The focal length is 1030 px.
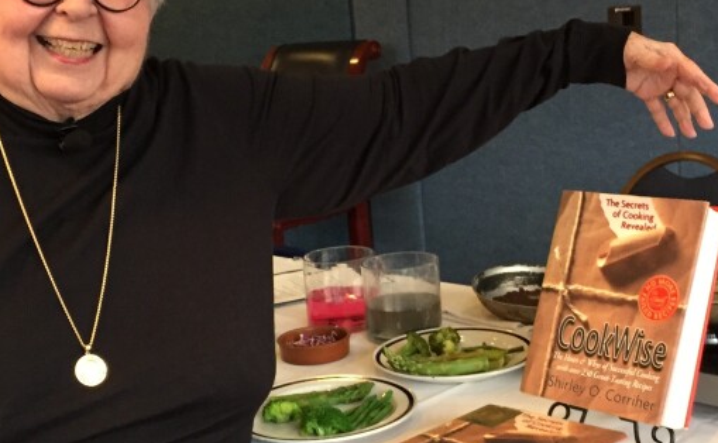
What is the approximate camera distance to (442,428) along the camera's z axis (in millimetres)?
1324

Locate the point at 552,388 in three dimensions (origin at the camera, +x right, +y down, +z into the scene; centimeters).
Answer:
(24, 21, 130)

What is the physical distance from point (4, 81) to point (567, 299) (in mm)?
758

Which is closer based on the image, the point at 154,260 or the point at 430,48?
the point at 154,260

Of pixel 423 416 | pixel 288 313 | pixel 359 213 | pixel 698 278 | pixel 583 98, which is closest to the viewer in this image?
pixel 698 278

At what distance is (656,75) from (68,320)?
86 centimetres

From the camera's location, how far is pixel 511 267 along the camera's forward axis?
73.6 inches

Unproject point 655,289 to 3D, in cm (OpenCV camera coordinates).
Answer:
(35, 8, 120)

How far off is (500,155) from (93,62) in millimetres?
2700

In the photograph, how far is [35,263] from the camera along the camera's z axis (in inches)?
49.7

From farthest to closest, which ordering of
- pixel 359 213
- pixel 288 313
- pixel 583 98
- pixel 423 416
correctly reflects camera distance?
pixel 359 213 > pixel 583 98 > pixel 288 313 > pixel 423 416

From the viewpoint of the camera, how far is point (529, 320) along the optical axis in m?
1.66

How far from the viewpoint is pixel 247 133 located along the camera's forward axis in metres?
1.45

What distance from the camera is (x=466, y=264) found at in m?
4.10

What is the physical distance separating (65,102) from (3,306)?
26 centimetres

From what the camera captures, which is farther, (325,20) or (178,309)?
(325,20)

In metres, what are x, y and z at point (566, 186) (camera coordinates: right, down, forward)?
(0.75, -0.13, 3.73)

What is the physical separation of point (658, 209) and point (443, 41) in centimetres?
278

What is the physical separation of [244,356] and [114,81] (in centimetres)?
39

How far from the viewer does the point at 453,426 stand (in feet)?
4.34

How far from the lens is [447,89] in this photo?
1.54 metres

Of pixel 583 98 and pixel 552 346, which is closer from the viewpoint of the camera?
pixel 552 346

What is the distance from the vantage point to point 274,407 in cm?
147
